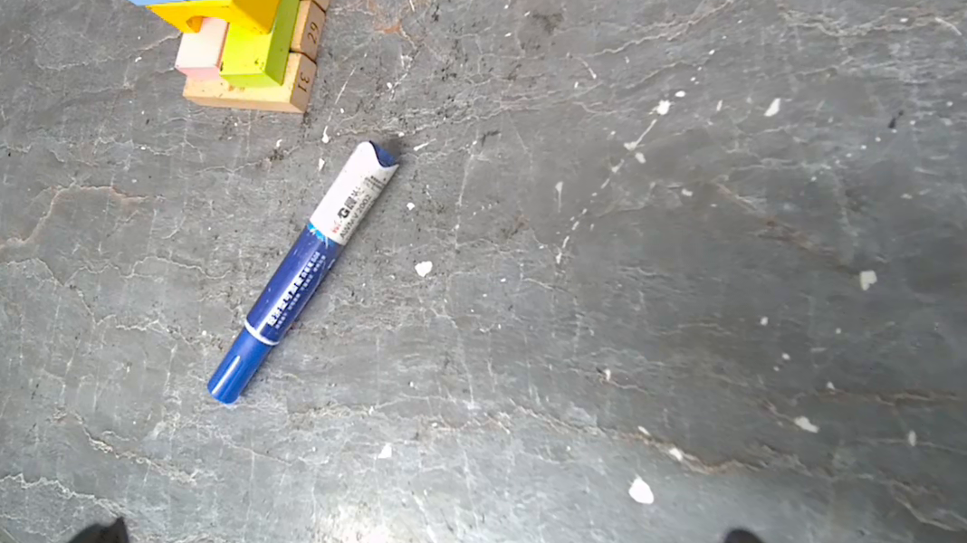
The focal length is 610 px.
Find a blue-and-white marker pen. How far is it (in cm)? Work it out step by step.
Position in the image: (368, 171)
Edge pixels: (215, 398), (382, 149)
Apparent size = √((382 - 215)² + (398 - 149)²) = 300 px
True size ≈ 12.8 cm
Distance from the camera = focal length × true size / apparent size = 610 × 12.8 / 300 = 26.0 cm
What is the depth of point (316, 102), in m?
0.307
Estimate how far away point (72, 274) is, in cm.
35.5
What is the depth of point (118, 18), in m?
0.396
